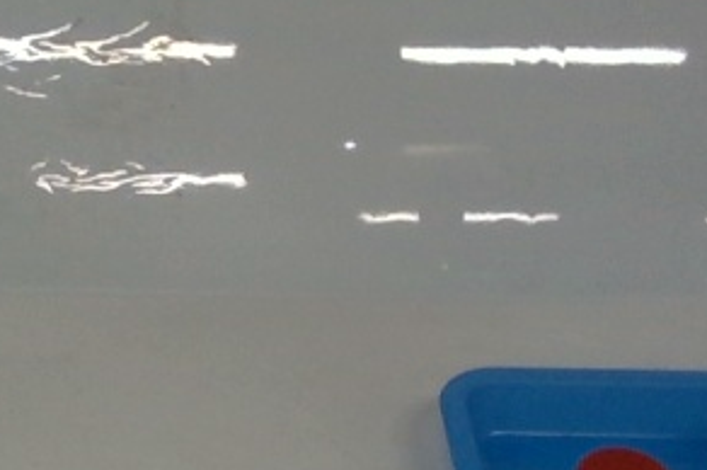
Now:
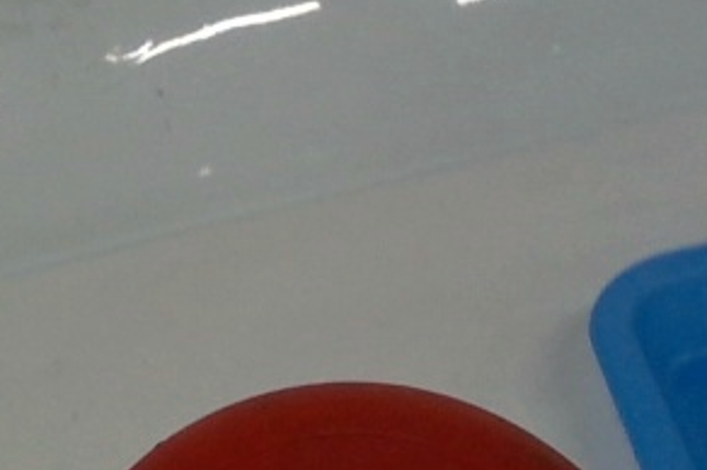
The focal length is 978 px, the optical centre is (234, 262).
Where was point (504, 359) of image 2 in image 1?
[381, 415]
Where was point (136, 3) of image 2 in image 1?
[183, 129]
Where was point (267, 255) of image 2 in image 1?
[229, 323]
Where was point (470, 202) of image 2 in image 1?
[376, 322]
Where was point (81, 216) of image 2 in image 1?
[96, 265]
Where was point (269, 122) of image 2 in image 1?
[251, 235]
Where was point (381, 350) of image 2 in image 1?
[301, 395]
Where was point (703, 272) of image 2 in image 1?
[513, 382]
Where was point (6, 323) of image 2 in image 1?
[26, 324]
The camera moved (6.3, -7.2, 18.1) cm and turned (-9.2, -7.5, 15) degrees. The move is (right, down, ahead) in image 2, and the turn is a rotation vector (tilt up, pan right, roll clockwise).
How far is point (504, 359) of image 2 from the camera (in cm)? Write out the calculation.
Match in image 1: (381, 415)
Lens distortion: small
Corrected for the turn = (381, 415) rotated by (9.2, 7.5, -15) degrees = (527, 200)
Parallax in y = 200 - 359 = -159 px
Pixels from centre = 200 - 262 = -62 px
Depth = (focal length * move down - pixels from centre * move ahead) / parallax = (978 * (-7.2) - (-62) * 18.1) / (-159) = (-7041.6 - (-1122.2)) / (-159) = -5919.4 / (-159) = 37.2 cm
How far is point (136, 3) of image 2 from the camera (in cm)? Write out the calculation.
Match in image 1: (183, 129)
Lens distortion: small
Corrected for the turn = (183, 129) rotated by (9.2, 7.5, -15) degrees = (256, -33)
Parallax in x = 256 - 136 = 120 px
Pixels from centre = 256 - 234 = 22 px
Depth = (focal length * move right - pixels from centre * move ahead) / parallax = (978 * 6.3 - 22 * 18.1) / 120 = (6161.4 - 398.2) / 120 = 5763.2 / 120 = 48.0 cm
